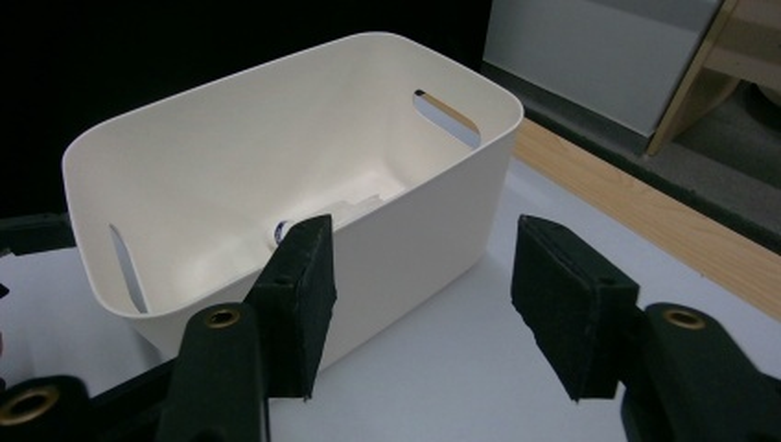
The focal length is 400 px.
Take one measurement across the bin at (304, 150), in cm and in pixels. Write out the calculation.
True size ≈ 23.2 cm
Opposite edges: (91, 283), (512, 143)
Size in the image = √((512 − 91)² + (283 − 143)²) = 444 px
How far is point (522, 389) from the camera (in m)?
0.278
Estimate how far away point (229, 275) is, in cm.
35.0
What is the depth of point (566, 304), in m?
0.075
